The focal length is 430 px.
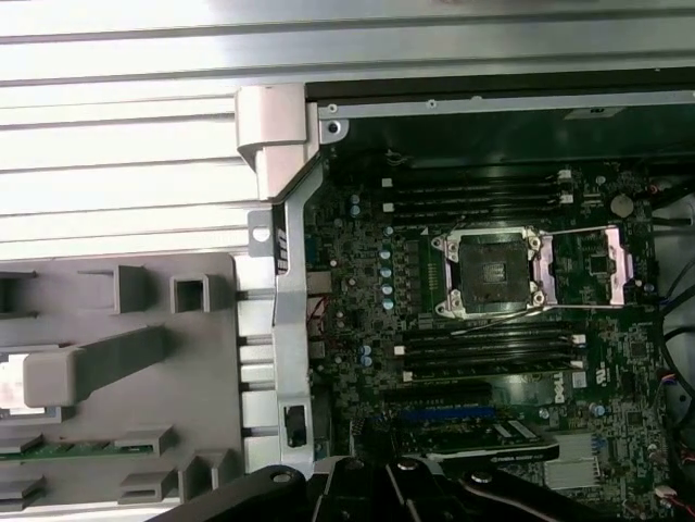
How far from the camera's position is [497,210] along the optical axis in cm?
36.3

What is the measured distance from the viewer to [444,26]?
0.387 m

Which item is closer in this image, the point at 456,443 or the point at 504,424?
the point at 456,443

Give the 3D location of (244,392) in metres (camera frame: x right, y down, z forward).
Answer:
(-0.088, 0.109, 0.375)

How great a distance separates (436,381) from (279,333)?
195mm

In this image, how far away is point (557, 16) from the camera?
39.0cm

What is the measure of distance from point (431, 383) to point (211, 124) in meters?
0.295

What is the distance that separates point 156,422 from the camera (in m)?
0.367

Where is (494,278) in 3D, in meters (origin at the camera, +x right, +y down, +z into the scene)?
(0.125, 0.010, 0.361)

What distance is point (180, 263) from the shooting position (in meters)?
0.373

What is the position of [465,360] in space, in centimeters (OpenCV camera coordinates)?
(9.9, 7.8, 35.9)

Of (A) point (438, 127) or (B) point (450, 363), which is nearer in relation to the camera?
(A) point (438, 127)

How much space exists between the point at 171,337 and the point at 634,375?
0.396 meters

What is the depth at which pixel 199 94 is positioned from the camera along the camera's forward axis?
1.251 feet

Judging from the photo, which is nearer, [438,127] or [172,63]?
[438,127]

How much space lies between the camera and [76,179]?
0.378 metres

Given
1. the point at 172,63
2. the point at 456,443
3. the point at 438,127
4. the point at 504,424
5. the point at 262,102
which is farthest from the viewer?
the point at 172,63

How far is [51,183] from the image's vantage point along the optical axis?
14.85 inches

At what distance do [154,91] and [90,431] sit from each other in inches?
11.86

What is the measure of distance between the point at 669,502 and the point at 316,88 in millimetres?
431

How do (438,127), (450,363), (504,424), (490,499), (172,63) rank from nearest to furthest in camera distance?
(490,499) → (438,127) → (504,424) → (450,363) → (172,63)

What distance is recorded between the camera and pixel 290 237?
0.226 meters

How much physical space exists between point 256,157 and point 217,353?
0.210m
